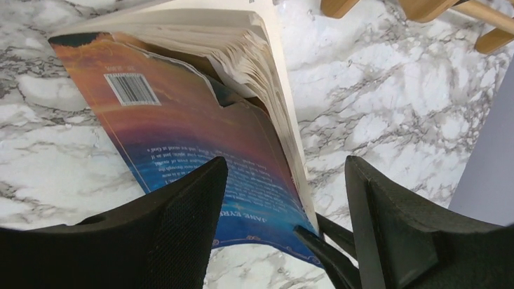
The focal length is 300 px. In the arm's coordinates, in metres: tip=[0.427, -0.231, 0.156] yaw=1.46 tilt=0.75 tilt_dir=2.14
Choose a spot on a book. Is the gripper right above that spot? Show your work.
Book: at (153, 81)
Spot straight below the gripper: (247, 133)
Offset right in the picture ≈ -0.036 m
Offset up in the picture ≈ 0.025 m
Picture right, in the arm's axes = (cos(yaw), sin(yaw)) = (cos(1.46), sin(1.46)) = (0.111, 0.994)
Picture up, in the arm's axes = (-sin(yaw), cos(yaw)) = (-0.994, 0.111)
Move = offset right × picture right + offset up × picture up = -0.036 × (0.111, 0.994) + 0.025 × (-0.994, 0.111) = (-0.029, -0.033) m
Target = tip + move = (0.427, -0.231) + (-0.029, -0.033) = (0.398, -0.264) m
Length of the move = √((-0.029)² + (-0.033)²) = 0.044 m
Lined up (within 0.02 m)? 0.044 ≥ 0.02, so no
